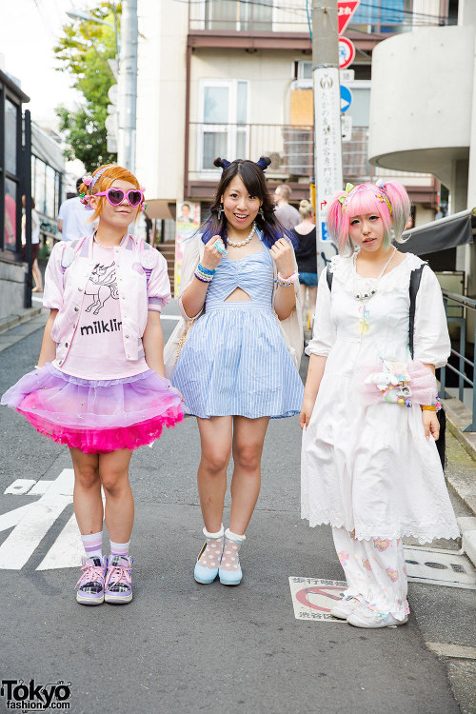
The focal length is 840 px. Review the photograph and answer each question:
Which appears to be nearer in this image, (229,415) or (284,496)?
(229,415)

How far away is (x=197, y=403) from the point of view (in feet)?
12.7

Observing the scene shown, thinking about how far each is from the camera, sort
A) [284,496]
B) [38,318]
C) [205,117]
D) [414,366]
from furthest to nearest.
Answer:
1. [205,117]
2. [38,318]
3. [284,496]
4. [414,366]

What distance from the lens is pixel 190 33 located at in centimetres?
2284

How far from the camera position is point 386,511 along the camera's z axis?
3449mm

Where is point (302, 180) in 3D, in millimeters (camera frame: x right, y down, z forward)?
(1847, -5076, 24031)

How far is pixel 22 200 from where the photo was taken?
13.6 meters

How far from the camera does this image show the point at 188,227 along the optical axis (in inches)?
927

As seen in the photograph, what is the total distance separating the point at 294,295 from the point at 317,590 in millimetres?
1391

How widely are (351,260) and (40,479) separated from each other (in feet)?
9.43

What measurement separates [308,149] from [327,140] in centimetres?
1405

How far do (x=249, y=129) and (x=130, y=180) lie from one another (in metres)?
20.8

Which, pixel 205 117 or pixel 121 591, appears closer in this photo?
pixel 121 591

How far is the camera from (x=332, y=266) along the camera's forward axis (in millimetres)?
3746

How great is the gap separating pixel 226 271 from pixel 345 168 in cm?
1957

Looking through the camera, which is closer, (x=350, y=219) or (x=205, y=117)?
(x=350, y=219)

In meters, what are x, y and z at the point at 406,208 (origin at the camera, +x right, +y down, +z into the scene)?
(0.72, -0.64, 3.58)

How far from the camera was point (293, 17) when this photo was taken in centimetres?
2314

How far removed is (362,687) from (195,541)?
170 cm

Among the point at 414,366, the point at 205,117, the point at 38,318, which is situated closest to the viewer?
the point at 414,366

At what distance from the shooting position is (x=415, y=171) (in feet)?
47.7

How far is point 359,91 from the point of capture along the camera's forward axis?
2352 centimetres

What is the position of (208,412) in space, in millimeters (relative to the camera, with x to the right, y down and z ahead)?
(-133, 254, 3816)
